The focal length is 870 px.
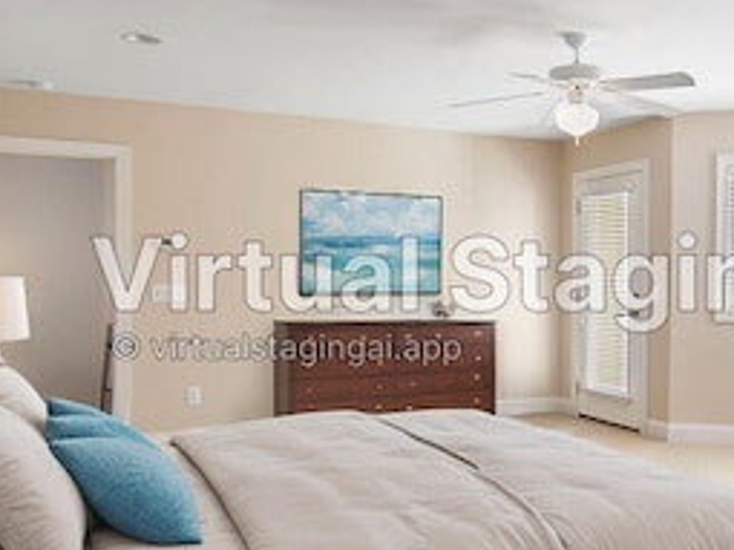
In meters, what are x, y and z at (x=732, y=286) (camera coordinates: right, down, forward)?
(2.77, 0.08, 6.21)

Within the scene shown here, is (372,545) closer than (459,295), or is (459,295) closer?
(372,545)

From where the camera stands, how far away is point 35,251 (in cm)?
822

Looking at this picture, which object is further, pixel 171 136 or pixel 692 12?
pixel 171 136

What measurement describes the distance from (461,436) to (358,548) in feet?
4.29

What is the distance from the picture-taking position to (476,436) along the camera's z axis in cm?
334

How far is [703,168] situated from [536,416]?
2679mm

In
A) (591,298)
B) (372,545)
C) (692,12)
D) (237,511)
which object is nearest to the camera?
(372,545)

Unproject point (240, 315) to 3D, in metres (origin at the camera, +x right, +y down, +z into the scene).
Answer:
(-0.89, 0.31, 6.92)

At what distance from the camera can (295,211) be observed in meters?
7.01

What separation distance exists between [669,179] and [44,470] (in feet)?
17.4

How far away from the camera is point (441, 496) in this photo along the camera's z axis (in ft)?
8.16

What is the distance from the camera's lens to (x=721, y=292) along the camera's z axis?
625cm

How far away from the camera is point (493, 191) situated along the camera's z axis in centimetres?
756

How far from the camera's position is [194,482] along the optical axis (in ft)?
9.94

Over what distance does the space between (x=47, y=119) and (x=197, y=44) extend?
188 cm

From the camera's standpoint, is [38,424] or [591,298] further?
[591,298]

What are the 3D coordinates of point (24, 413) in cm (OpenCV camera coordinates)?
(-101, 43, 295)

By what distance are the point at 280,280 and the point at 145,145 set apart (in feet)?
4.43

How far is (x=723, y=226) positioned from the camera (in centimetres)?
624

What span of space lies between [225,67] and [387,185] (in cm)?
201

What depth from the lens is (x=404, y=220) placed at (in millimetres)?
7259

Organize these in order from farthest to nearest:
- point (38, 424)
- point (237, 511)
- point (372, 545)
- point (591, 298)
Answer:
point (591, 298) → point (38, 424) → point (237, 511) → point (372, 545)
